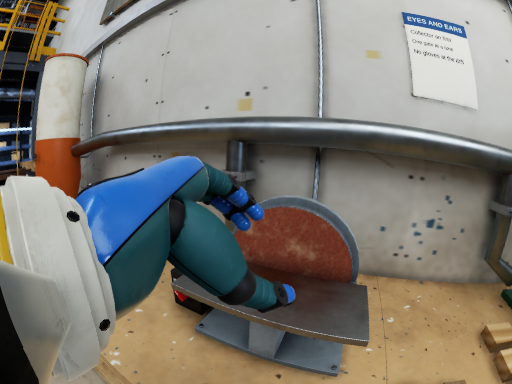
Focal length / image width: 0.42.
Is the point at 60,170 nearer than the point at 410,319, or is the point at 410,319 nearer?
the point at 410,319

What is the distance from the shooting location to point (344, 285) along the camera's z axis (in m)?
0.41

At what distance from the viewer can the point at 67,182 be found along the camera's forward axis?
1113 millimetres

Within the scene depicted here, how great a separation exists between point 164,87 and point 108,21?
136.2cm

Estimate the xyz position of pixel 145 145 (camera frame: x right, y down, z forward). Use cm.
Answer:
(-64.0, -26.9, 111.9)

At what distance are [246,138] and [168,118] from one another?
1.787 feet

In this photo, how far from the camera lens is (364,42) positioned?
23.89 inches

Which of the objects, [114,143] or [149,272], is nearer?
[149,272]

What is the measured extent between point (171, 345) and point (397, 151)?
81.5 cm

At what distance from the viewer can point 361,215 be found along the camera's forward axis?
0.73 meters

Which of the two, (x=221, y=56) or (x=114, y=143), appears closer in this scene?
(x=221, y=56)

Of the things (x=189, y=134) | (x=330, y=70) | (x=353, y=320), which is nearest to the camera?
(x=353, y=320)

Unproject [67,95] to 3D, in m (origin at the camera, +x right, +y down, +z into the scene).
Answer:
(-1.310, -0.671, 0.984)

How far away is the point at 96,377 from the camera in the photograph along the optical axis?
727 mm

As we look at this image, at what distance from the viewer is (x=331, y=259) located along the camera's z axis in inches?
16.88

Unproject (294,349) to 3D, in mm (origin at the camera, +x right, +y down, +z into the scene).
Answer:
(89, 363, 400)

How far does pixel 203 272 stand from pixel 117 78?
5.584ft

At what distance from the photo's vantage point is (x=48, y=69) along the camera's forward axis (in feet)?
2.72

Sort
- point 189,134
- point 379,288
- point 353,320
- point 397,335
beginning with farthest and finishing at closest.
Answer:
point 189,134 > point 379,288 > point 397,335 > point 353,320

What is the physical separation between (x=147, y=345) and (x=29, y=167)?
2612 mm

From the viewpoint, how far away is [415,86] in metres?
0.56

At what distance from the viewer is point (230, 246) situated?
0.09 metres

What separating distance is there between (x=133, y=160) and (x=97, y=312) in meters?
1.37
